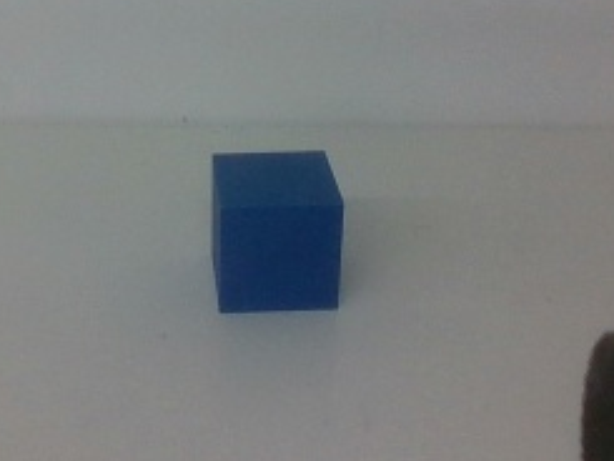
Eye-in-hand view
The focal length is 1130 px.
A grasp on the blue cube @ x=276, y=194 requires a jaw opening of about 51 millimeters.
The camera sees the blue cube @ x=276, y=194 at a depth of 449 millimeters.
